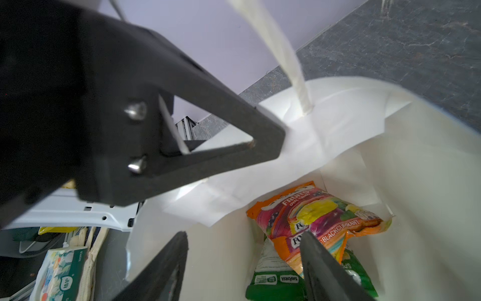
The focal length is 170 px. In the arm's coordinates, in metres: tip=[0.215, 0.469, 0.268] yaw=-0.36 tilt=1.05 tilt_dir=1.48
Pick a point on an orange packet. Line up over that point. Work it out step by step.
Orange packet: pixel (313, 216)
Where the gripper would land: (288, 247)
Gap right in the picture ≈ 0.031 m
Gap up in the picture ≈ 0.030 m
Picture right, in the arm's axes = (cos(yaw), sin(yaw)) = (cos(-0.36), sin(-0.36)) = (0.936, -0.352)
Picture up, in the arm's axes = (-sin(yaw), cos(yaw)) = (0.352, 0.936)
Move = gap right * picture right + gap up * picture up = 0.031 * (0.936, -0.352) + 0.030 * (0.352, 0.936) = (0.040, 0.017) m
New position = tip + move = (0.215, 0.469) + (0.040, 0.017) = (0.255, 0.486) m
Distance to move = sqrt(0.040^2 + 0.017^2) = 0.043 m
Lined up before the move (within 0.02 m)? 0.043 >= 0.02, so no
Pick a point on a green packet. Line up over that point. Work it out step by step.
Green packet: pixel (272, 282)
Where the gripper would land: (288, 247)
Gap right in the picture ≈ -0.029 m
Gap up in the picture ≈ -0.034 m
Picture right, in the arm's axes = (cos(yaw), sin(yaw)) = (cos(-0.36), sin(-0.36)) = (0.936, -0.352)
Picture up, in the arm's axes = (-sin(yaw), cos(yaw)) = (0.352, 0.936)
Move = gap right * picture right + gap up * picture up = -0.029 * (0.936, -0.352) + (-0.034) * (0.352, 0.936) = (-0.039, -0.022) m
New position = tip + move = (0.215, 0.469) + (-0.039, -0.022) = (0.176, 0.447) m
Distance to move = sqrt((-0.039)^2 + (-0.022)^2) = 0.045 m
Lined up before the move (within 0.02 m)? 0.045 >= 0.02, so no
